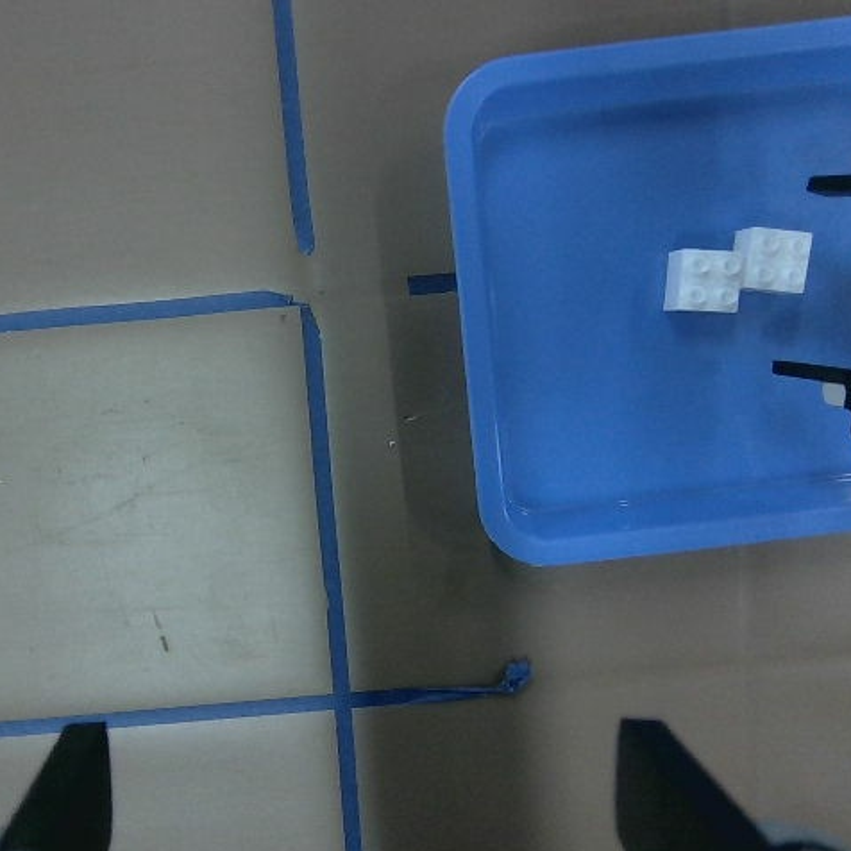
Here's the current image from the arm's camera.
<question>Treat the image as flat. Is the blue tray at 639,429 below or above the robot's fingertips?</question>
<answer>above</answer>
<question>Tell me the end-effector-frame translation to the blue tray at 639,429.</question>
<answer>17.6 cm right, 2.3 cm up, 31.8 cm forward</answer>
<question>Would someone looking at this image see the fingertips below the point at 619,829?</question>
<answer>no</answer>
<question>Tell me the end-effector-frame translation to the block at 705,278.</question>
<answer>20.0 cm right, 10.7 cm up, 29.7 cm forward</answer>
